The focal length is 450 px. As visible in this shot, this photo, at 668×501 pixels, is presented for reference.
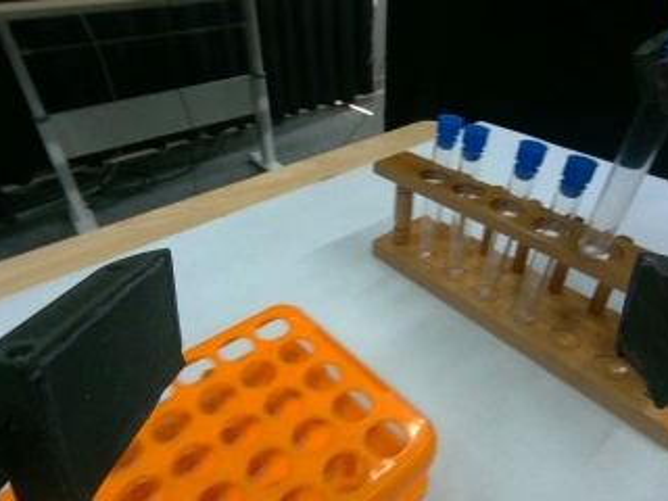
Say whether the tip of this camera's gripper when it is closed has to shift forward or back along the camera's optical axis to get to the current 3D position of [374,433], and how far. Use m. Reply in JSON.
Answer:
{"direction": "forward", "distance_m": 0.085}

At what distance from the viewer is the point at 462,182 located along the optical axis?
0.302 metres

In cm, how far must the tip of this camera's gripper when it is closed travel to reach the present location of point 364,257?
27.2

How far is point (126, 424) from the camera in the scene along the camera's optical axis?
0.242 ft

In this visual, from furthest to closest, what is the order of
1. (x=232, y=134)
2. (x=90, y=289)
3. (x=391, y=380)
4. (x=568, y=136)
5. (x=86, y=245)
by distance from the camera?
1. (x=232, y=134)
2. (x=568, y=136)
3. (x=86, y=245)
4. (x=391, y=380)
5. (x=90, y=289)

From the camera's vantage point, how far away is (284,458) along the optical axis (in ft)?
0.624

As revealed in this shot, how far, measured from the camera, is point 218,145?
2226 millimetres

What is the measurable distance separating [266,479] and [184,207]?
37.9cm

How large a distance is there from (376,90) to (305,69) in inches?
21.65

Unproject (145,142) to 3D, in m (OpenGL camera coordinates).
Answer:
(-0.859, 0.491, -2.103)

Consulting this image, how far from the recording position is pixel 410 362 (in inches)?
11.39

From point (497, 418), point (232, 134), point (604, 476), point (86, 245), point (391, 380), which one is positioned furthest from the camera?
point (232, 134)

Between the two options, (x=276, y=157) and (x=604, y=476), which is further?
(x=276, y=157)

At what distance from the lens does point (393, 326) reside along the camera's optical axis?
1.035ft

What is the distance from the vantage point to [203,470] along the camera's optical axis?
0.620 ft

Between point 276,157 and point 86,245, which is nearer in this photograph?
point 86,245

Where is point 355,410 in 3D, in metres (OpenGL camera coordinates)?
(0.010, -0.074, -0.210)

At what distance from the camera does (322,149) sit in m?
2.148

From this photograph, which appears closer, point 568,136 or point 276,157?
point 568,136

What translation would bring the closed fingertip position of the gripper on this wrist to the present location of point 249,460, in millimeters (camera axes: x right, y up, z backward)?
(-50, -80, -77)

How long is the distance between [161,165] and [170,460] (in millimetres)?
2039

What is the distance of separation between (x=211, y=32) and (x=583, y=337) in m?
2.113

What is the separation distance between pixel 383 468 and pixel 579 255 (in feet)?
0.489

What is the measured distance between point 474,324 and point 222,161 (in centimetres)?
190.6

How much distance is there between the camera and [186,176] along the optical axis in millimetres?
1955

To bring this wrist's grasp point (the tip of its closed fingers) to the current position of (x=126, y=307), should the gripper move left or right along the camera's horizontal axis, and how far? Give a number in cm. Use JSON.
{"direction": "left", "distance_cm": 4.8}

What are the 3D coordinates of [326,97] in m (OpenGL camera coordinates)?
(-0.039, 0.869, -2.570)
